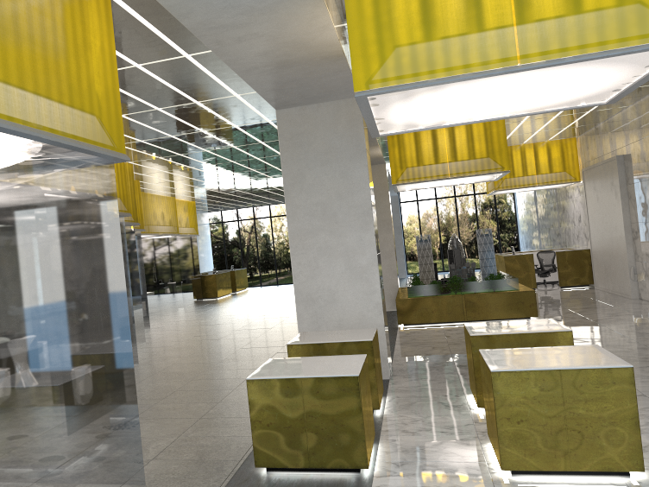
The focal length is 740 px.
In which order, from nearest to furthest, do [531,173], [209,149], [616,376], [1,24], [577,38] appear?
[1,24]
[577,38]
[616,376]
[209,149]
[531,173]

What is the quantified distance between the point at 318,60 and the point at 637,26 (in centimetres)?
467

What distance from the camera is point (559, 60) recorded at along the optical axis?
7772mm

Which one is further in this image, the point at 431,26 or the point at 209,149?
the point at 209,149

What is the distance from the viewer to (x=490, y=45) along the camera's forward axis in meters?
7.83

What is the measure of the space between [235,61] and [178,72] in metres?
2.54

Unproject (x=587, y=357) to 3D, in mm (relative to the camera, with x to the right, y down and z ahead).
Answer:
(2734, 1234, 8964)

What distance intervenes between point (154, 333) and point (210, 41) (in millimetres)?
18205

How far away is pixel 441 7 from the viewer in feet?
25.8

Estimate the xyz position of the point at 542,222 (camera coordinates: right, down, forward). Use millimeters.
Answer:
(11040, -1100, 43127)

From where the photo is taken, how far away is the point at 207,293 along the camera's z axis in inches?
1733

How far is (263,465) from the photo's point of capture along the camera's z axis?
8.72m

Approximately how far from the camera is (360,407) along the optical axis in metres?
8.59

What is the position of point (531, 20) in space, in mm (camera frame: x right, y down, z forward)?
(1898, -2127, 7792)

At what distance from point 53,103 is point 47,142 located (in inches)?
16.8

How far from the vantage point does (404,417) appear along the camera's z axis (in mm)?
11448

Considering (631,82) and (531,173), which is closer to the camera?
(631,82)

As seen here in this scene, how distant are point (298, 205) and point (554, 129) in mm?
16581

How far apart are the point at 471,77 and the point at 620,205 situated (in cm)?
2036

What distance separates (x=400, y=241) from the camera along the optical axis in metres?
50.6

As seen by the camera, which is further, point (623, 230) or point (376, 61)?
point (623, 230)

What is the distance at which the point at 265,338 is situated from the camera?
2247cm

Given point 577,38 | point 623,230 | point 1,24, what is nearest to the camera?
point 1,24
